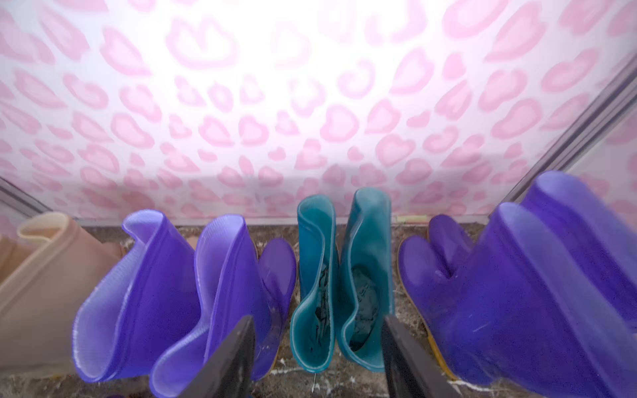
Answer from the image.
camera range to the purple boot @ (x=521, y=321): 22.5 cm
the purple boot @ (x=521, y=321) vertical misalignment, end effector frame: down 11.5 cm
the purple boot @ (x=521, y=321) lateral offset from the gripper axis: right 20.6 cm
